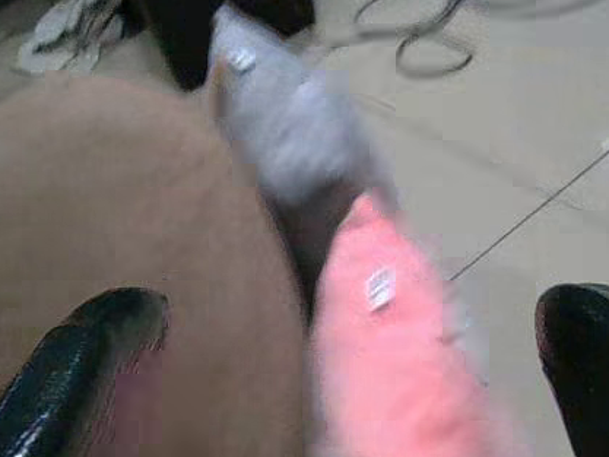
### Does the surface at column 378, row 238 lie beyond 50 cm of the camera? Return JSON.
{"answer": false}

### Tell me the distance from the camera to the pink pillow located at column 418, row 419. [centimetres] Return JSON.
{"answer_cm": 30}

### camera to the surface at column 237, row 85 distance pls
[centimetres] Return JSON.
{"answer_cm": 54}

